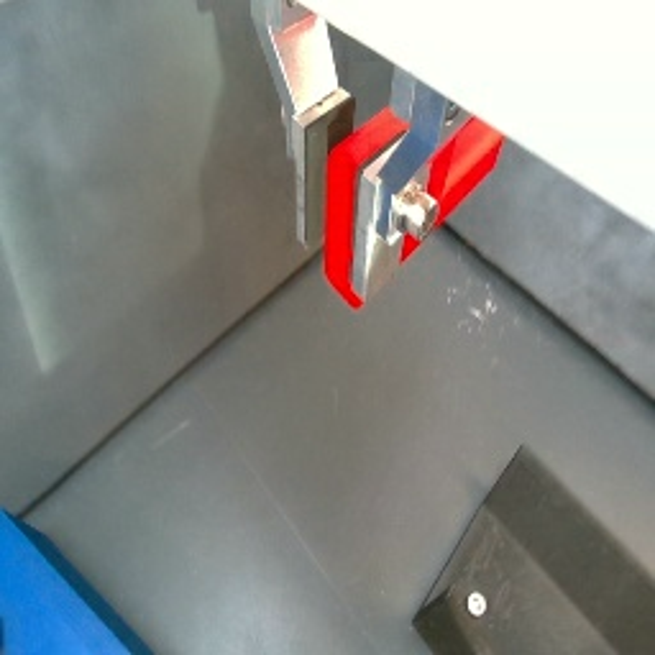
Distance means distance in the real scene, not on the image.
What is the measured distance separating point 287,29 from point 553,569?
27.2cm

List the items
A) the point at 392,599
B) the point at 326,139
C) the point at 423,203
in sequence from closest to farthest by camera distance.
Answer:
1. the point at 423,203
2. the point at 326,139
3. the point at 392,599

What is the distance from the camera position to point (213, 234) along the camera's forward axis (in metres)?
0.316

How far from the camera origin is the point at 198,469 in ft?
0.932

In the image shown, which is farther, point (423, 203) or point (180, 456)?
point (180, 456)

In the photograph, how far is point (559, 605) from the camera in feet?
0.800

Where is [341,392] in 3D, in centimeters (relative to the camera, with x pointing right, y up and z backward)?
(1.7, -3.6, -31.3)

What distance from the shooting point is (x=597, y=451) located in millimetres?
295

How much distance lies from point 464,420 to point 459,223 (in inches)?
5.91

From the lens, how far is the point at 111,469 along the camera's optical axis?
0.927ft

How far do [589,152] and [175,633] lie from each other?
0.271m

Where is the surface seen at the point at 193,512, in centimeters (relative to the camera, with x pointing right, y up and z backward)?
(-8.6, -9.3, -27.1)

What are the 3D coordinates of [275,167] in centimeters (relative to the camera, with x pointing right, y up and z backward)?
(-3.8, 10.3, -33.9)

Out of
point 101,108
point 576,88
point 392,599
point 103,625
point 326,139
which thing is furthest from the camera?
point 101,108

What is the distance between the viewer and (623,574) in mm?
230

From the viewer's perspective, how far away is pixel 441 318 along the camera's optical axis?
13.64 inches

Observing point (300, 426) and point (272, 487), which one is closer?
point (272, 487)

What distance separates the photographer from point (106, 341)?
0.282 meters

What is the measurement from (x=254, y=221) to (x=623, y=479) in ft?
1.033

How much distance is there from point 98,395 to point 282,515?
145 millimetres

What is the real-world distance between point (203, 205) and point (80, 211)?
8.4 centimetres

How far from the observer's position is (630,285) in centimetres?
31.3
